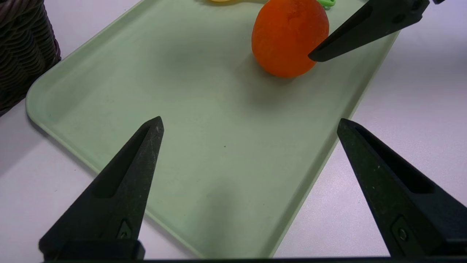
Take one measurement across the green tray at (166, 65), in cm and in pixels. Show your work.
Real size ≈ 27.4 cm
Opposite edges: (99, 33), (325, 161)
Size in the image = √((325 - 99)² + (161 - 33)²) = 260 px
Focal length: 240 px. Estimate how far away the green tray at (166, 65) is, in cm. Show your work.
Depth = focal length × real size / size in the image = 240 × 27.4 / 260 = 25.3 cm
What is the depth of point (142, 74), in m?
0.251
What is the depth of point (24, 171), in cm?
20.7
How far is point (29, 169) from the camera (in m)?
0.208
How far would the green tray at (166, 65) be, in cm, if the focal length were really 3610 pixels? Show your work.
Depth = focal length × real size / size in the image = 3610 × 27.4 / 260 = 380.4 cm
